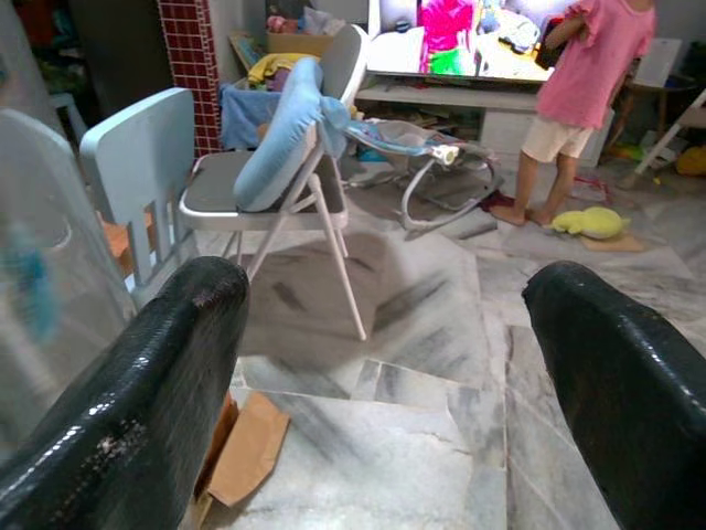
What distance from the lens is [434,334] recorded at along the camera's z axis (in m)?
1.267

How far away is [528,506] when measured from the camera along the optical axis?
0.884 m

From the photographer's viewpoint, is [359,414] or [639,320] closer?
[639,320]

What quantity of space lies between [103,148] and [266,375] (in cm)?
64.7

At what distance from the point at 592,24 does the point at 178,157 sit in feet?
4.201

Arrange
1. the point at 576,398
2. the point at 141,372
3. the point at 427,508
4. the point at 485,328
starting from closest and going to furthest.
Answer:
the point at 141,372 → the point at 576,398 → the point at 427,508 → the point at 485,328

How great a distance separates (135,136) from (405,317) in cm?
84.2

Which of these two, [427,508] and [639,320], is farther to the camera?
[427,508]

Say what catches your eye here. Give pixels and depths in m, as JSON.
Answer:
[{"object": "baby bouncer", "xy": [425, 149], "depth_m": 1.550}]

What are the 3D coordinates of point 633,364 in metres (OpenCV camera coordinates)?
(0.042, 0.016, 0.067)

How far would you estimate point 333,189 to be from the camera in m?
1.114

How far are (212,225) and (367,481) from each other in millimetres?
638

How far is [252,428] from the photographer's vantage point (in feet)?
3.142

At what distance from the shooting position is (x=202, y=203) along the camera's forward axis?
3.359 feet

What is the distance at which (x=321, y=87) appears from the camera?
1.038m

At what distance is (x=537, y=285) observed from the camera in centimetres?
9.9

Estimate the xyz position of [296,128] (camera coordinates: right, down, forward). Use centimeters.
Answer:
(-11.0, -25.3, 86.5)

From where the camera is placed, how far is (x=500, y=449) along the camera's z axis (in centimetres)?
97.8
